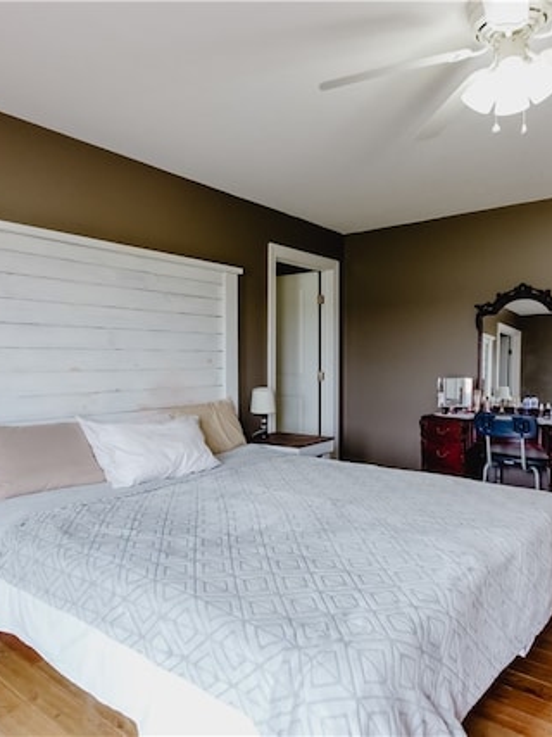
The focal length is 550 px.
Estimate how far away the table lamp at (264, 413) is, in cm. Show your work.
Edge pixels: (264, 385), (264, 438)
Physical span ≈ 39.2 cm
Span in pixels = 438 - 385 = 53 px
Depth = focal length · physical span / span in pixels = 550 · 39.2 / 53 = 406.8 cm
